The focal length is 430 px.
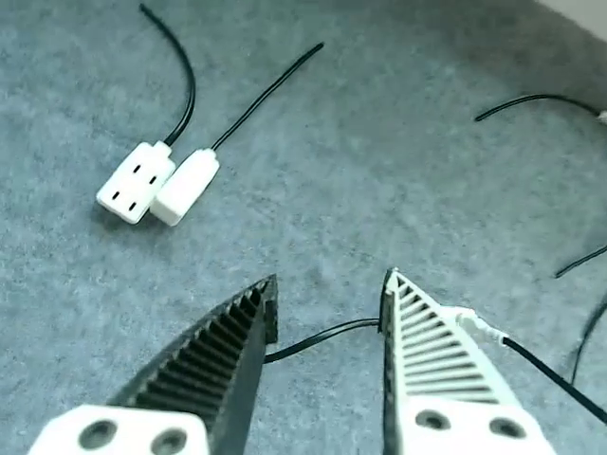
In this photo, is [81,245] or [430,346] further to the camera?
[81,245]

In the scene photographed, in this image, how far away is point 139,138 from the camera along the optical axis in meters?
0.30

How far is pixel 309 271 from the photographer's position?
312 mm

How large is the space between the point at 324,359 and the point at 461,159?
196mm

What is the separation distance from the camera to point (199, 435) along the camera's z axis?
0.235ft

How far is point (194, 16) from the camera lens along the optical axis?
1.058 feet

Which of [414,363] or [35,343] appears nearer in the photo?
[414,363]

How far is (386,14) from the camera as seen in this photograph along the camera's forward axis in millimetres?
361

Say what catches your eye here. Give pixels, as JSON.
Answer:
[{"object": "black cord", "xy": [322, 336]}]

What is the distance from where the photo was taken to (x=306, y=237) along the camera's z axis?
12.42 inches

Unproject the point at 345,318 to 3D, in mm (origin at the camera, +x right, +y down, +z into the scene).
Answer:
(31, 66, 314)

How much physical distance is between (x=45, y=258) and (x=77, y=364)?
71 mm

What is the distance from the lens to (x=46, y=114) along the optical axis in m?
0.29

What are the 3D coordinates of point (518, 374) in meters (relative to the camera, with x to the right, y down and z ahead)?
(0.169, 0.116, 0.339)

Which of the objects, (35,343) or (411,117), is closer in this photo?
(35,343)

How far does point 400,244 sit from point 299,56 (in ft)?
0.55

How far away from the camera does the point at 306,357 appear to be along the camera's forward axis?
30.4 cm

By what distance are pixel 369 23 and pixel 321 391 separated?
293 mm
